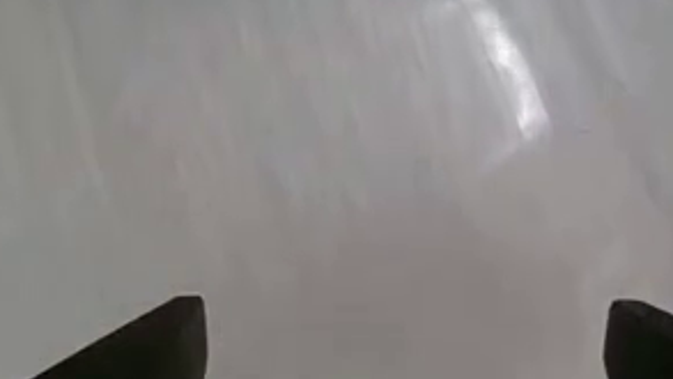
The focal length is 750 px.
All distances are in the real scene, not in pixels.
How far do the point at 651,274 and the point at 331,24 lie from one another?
12.5 cm

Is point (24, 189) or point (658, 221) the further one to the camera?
point (24, 189)

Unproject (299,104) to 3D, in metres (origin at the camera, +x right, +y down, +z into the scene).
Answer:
(-0.012, -0.027, 0.238)

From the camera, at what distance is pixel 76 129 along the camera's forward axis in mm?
246

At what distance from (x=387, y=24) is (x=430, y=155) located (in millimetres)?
44

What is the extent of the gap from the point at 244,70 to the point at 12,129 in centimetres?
8.1

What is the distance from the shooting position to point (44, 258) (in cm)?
24.3

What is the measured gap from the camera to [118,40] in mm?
247

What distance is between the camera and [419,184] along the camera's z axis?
0.762 ft

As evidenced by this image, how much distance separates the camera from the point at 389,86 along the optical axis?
0.236m

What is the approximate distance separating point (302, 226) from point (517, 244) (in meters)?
0.067

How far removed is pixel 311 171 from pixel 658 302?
11.3cm

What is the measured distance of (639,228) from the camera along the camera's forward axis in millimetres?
224

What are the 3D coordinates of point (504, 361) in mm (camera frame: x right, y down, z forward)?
(51, 52, 224)

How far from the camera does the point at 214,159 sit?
0.240 m

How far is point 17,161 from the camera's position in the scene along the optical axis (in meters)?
0.247

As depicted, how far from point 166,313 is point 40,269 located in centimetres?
16.4

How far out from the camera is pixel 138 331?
0.296 ft

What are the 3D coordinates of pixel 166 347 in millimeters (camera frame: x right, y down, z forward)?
(-20, 19, 87)
